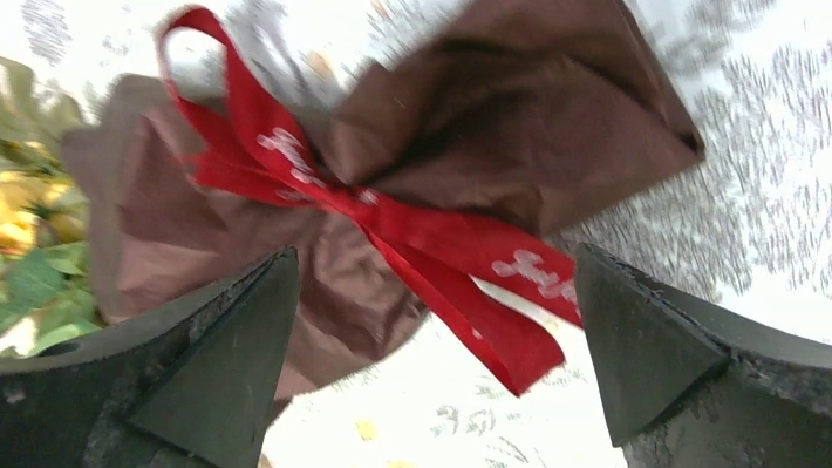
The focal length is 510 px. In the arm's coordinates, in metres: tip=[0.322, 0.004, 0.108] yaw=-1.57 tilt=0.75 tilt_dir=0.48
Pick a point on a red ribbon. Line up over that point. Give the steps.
Red ribbon: pixel (442, 248)
Going straight down, the gripper lands at: (493, 209)
Gap right in the picture ≈ -0.018 m
Gap up in the picture ≈ -0.015 m
Picture right, in the arm's axes = (cos(yaw), sin(yaw)) = (cos(-1.57), sin(-1.57)) = (0.001, -1.000)
Picture up, in the arm's axes = (-sin(yaw), cos(yaw)) = (1.000, 0.001)
Move = gap right × picture right + gap up × picture up = -0.018 × (0.001, -1.000) + (-0.015) × (1.000, 0.001) = (-0.015, 0.018) m
Target = tip + move = (0.322, 0.004) + (-0.015, 0.018) = (0.307, 0.022) m
Length of the move = √((-0.015)² + 0.018²) = 0.023 m
Lined up before moving (within 0.02 m)? 0.023 ≥ 0.02, so no
